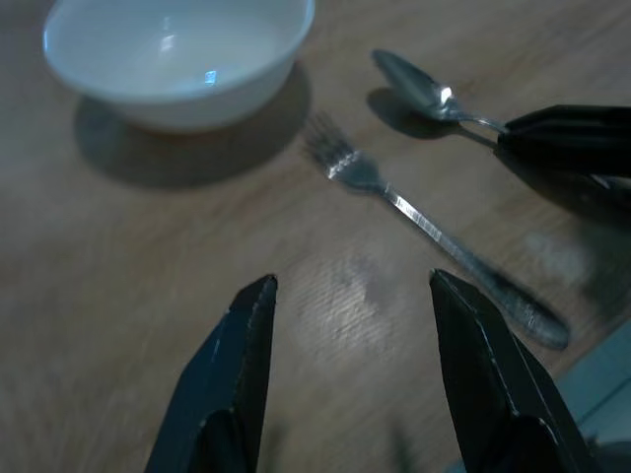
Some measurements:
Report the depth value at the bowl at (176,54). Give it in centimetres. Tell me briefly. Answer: From the viewpoint of this photo, the bowl at (176,54) is 26.6 centimetres away.
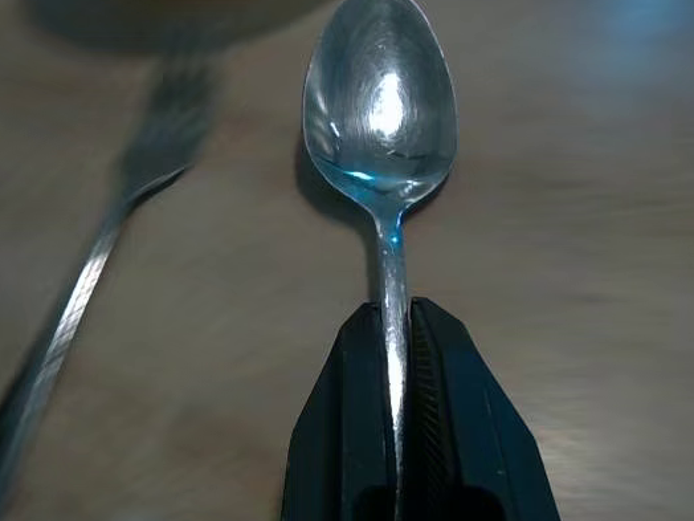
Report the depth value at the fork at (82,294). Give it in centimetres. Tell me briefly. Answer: From the viewpoint of this photo, the fork at (82,294) is 12.0 centimetres away.
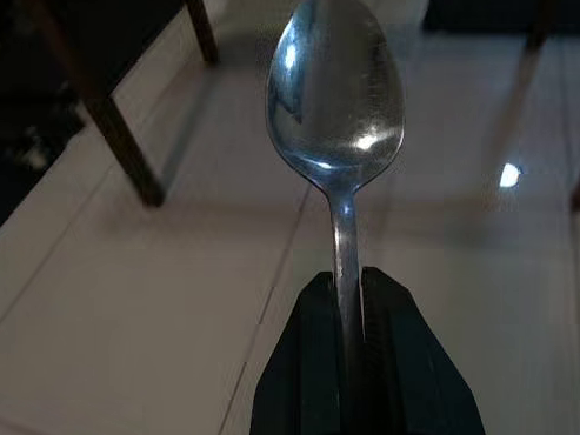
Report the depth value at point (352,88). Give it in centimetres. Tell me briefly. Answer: From the viewpoint of this photo, point (352,88) is 12.6 centimetres away.
